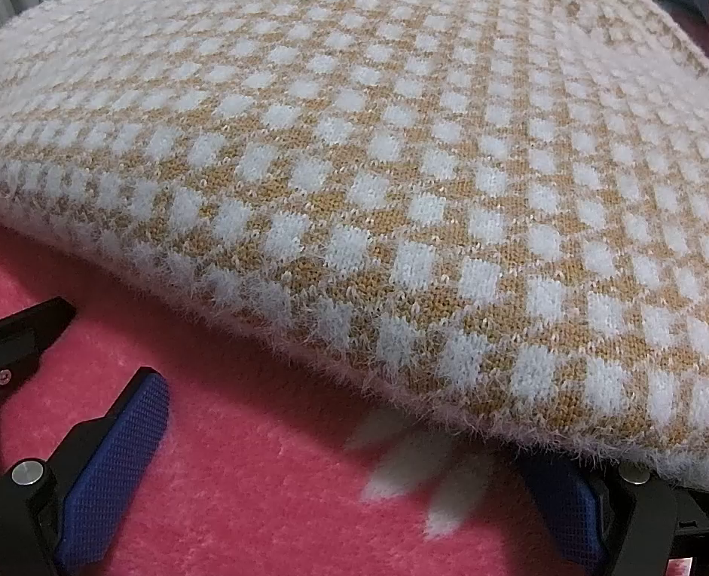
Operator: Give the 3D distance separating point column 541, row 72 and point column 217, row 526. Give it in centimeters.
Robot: about 15.0 cm
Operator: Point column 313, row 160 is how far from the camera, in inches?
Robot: about 3.4 in
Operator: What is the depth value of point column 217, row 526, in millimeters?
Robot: about 91 mm
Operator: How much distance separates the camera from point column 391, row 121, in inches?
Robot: about 3.8 in
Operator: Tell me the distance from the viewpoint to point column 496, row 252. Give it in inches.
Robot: about 3.0 in
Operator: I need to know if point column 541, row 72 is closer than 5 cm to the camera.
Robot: no
